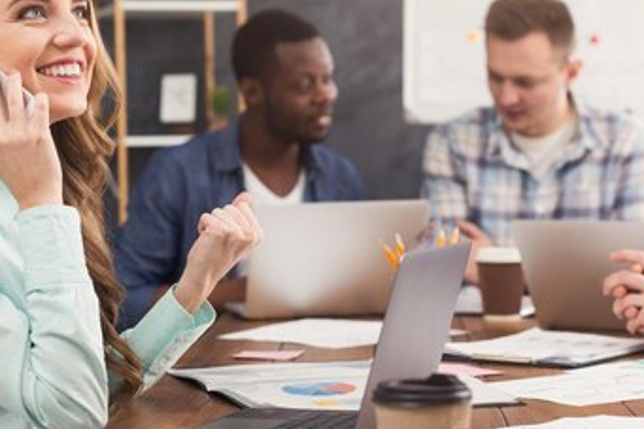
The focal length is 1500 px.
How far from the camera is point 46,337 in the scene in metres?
1.54

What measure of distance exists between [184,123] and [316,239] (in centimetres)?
165

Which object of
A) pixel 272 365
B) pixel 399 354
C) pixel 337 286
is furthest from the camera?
pixel 337 286

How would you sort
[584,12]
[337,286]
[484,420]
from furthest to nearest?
[584,12], [337,286], [484,420]

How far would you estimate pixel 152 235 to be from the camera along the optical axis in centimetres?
363

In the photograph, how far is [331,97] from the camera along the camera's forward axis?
3823 millimetres

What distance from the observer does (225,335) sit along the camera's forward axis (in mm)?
2560

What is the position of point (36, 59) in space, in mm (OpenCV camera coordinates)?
(-350, -190, 1823)

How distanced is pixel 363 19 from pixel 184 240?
131 cm

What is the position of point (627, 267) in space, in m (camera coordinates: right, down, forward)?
(0.53, 0.09, 2.64)

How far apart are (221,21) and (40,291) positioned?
10.2ft

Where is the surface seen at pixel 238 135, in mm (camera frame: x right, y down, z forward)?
(-210, -201, 3790)

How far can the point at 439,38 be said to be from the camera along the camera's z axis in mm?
4491

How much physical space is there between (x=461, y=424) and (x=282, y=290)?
5.33 ft

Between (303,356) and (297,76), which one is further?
(297,76)

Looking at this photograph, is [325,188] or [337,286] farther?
[325,188]

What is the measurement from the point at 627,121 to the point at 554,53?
261mm

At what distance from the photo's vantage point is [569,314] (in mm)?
2628

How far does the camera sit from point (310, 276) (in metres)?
2.84

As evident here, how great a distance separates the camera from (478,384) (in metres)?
1.90

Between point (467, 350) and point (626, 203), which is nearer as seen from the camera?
point (467, 350)

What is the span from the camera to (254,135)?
3.84 m

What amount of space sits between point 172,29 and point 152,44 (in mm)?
79
